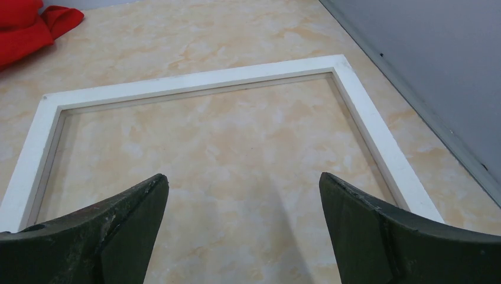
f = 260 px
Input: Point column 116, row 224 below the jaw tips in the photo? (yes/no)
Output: Yes.
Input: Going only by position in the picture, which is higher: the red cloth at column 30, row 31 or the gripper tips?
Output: In the picture, the red cloth at column 30, row 31 appears higher than the gripper tips.
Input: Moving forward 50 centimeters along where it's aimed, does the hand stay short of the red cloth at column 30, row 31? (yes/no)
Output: no
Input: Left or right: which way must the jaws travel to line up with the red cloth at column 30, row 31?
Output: Confirmed: left.
